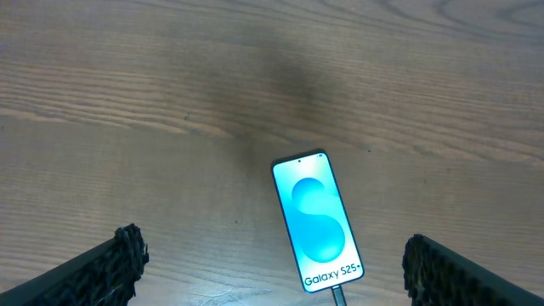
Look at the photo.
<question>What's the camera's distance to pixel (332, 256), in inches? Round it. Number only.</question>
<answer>13</answer>
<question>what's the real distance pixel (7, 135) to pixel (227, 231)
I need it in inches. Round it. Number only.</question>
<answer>12</answer>
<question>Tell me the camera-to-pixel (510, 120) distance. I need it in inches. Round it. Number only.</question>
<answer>15</answer>
